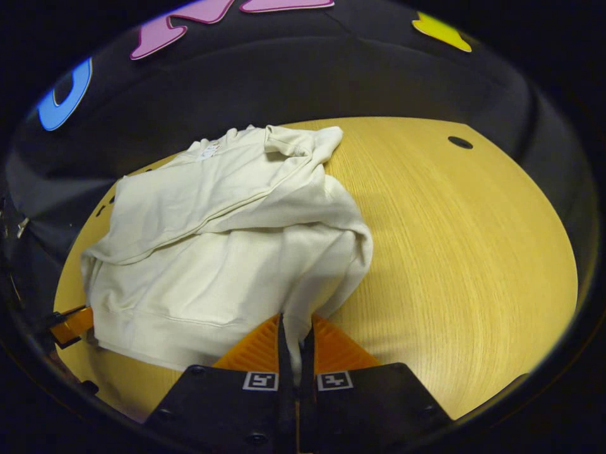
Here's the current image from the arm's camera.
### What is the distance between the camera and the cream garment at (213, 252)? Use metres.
That's 0.200 metres.

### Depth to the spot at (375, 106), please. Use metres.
Close to 0.364 metres.

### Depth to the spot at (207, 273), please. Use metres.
Roughly 0.183 metres from the viewpoint.

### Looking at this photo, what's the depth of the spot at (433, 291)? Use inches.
About 5.7 inches from the camera.

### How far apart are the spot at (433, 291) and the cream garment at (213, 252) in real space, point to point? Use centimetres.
It's about 22.4 centimetres.

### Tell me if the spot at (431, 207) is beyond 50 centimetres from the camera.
No.

